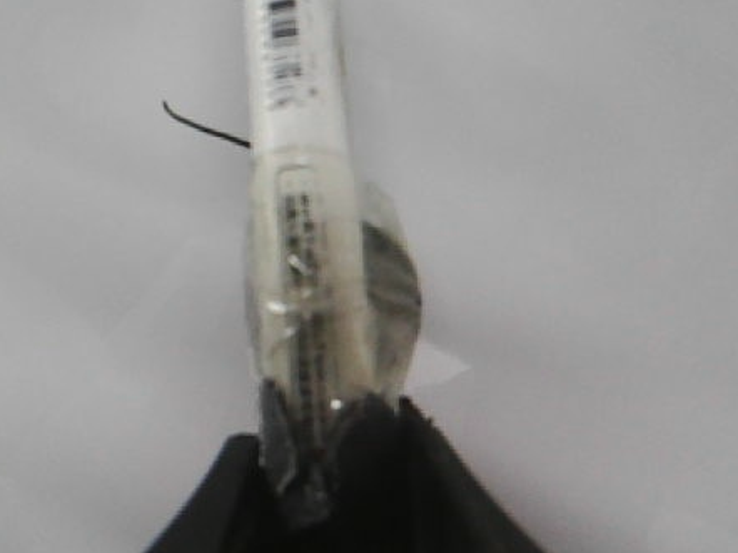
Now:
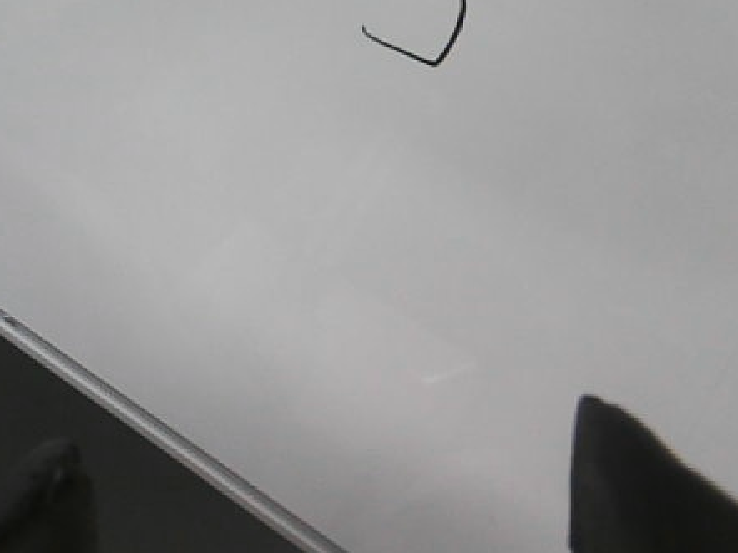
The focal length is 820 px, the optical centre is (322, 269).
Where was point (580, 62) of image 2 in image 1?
[540, 138]
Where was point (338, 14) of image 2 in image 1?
[122, 82]
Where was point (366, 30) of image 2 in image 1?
[173, 106]
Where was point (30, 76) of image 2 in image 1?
out of view
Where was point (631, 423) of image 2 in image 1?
on the gripper
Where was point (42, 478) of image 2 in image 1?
on the gripper
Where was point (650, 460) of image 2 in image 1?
on the gripper
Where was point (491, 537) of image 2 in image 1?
out of view
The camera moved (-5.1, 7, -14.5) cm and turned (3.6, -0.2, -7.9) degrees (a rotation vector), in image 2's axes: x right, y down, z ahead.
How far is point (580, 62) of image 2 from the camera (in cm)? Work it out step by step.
Same point in image 1: (540, 138)
Lens distortion: small
Corrected for the turn = (540, 138) rotated by (-3.6, 0.2, 7.9) degrees = (554, 221)
Shift in y = 221 - 62 = 159 px
Pixels from centre = 221 - 269 = -48 px
Depth = (focal length × move down - pixels from centre × move ahead) / shift = (820 × 7 - (-48) × (-14.5)) / 159 = (5740 - 696) / 159 = 5044 / 159 = 31.7 cm
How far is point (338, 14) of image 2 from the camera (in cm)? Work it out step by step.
Same point in image 1: (122, 82)
Lens distortion: small
Corrected for the turn = (122, 82) rotated by (-3.6, 0.2, 7.9) degrees = (151, 110)
Shift in x = 151 - 338 = -187 px
Pixels from centre = 151 - 322 = -171 px
Depth = (focal length × move right - pixels from centre × move ahead) / shift = (820 × (-5.1) - (-171) × (-14.5)) / (-187) = (-4182 - 2479.5) / (-187) = -6661.5 / (-187) = 35.6 cm
